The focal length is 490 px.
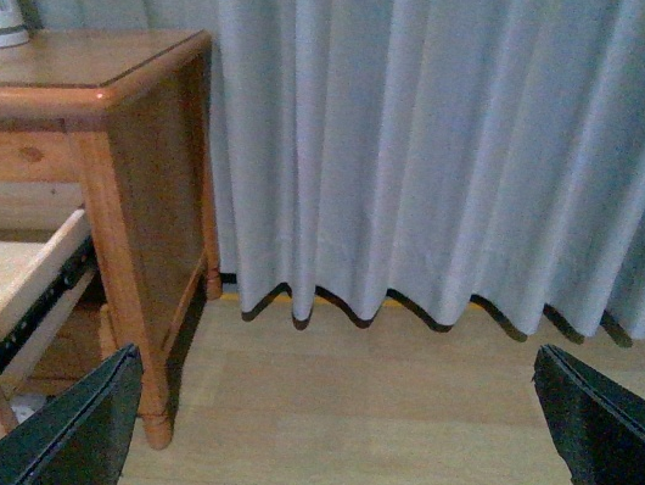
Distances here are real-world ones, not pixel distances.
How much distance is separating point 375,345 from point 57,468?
2.820 ft

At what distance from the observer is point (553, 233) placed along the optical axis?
31.49 inches

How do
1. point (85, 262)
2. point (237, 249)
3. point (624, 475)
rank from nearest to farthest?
point (624, 475), point (85, 262), point (237, 249)

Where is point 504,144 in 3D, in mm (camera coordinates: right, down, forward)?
(268, -145, 734)

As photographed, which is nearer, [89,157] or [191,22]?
[89,157]

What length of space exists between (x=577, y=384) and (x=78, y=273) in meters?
0.49

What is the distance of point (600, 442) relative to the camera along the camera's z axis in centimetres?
8.3

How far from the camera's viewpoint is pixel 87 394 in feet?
0.26

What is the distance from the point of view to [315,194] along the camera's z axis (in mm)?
803

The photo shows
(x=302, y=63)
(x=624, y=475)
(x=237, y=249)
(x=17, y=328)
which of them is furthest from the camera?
(x=237, y=249)

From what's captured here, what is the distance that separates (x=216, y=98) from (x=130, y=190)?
337 mm

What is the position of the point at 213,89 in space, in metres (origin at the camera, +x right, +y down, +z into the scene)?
(-0.173, -0.242, 0.764)

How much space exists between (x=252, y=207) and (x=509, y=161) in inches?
16.57

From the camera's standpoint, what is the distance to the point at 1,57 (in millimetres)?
526

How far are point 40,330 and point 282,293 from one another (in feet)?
2.10

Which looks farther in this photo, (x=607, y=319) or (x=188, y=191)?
(x=607, y=319)

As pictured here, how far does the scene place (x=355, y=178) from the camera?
0.82m

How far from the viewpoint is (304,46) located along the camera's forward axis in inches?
26.61

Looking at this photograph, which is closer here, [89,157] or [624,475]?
[624,475]

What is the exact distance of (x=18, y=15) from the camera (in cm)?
62.2

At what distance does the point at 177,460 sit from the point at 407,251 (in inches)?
20.27

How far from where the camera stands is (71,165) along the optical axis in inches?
17.40

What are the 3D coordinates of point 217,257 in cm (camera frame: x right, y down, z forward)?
(-20.4, 2.9, 92.9)
